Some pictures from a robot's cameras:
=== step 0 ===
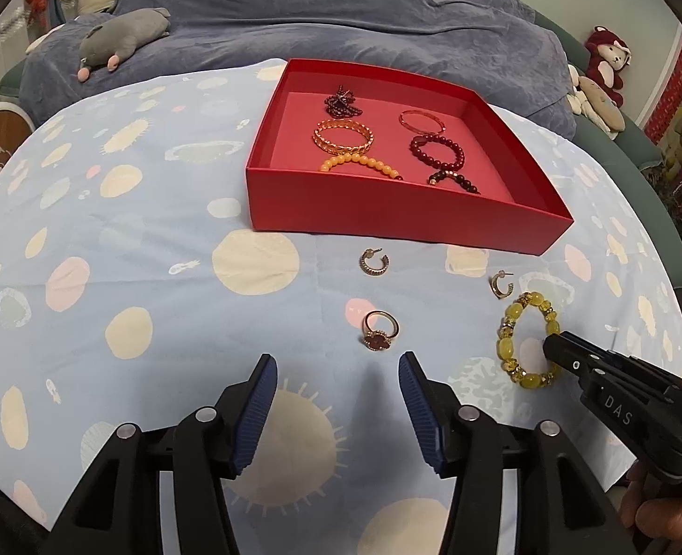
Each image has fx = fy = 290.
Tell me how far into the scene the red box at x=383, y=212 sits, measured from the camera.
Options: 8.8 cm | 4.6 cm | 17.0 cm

17.0 cm

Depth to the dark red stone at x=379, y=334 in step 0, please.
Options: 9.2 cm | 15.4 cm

15.4 cm

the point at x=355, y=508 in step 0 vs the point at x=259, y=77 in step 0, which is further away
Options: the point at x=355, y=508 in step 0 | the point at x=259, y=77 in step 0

the point at x=259, y=77 in step 0

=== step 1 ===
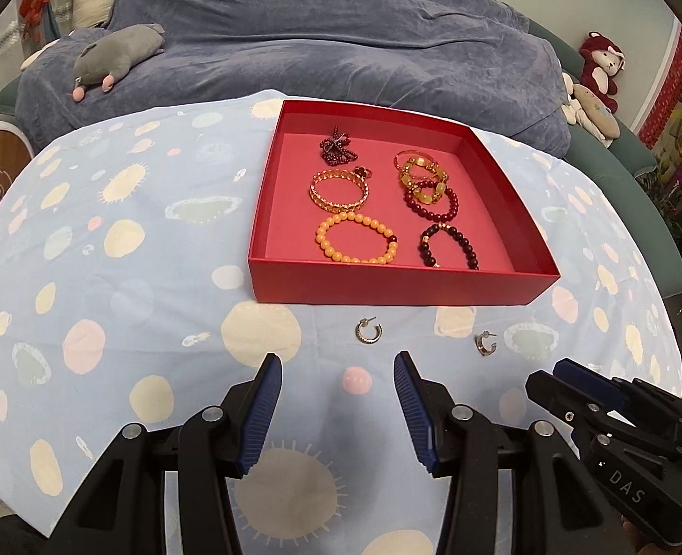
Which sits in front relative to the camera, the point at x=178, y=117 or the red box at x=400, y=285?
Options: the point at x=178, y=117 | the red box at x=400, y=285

the red box at x=400, y=285

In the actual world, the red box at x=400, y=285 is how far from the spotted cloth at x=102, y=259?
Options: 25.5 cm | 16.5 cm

25.5 cm

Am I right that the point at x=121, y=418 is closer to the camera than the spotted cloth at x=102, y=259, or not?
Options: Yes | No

Yes

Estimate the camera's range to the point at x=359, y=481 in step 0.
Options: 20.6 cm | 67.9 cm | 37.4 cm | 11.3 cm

11.3 cm

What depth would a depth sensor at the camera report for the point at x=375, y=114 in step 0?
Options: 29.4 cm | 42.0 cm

29.4 cm

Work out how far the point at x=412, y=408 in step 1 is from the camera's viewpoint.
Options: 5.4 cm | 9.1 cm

9.1 cm

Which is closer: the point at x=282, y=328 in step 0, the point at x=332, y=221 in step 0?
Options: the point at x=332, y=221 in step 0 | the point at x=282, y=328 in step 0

the point at x=282, y=328 in step 0

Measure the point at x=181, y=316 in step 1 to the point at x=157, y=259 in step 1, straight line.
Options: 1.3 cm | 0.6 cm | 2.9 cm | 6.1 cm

6.1 cm

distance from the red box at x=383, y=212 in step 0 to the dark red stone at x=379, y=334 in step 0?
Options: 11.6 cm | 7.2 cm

7.2 cm

